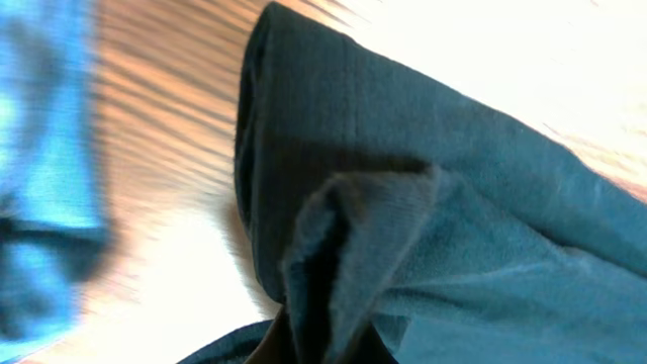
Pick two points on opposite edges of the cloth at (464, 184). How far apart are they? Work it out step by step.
True size ≈ 17.2 cm
Endpoints: (235, 183), (613, 185)
Size in the image = sqrt((613 - 235)^2 + (185 - 183)^2) = 378 px
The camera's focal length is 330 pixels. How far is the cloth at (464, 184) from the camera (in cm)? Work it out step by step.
Depth = focal length * true size / size in the image = 330 * 17.2 / 378 = 15.0 cm
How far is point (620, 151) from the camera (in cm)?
14.6
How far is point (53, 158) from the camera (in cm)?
12.5
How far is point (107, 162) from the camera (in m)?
0.138
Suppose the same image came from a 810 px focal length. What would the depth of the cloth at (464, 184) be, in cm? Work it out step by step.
Depth = focal length * true size / size in the image = 810 * 17.2 / 378 = 36.9 cm
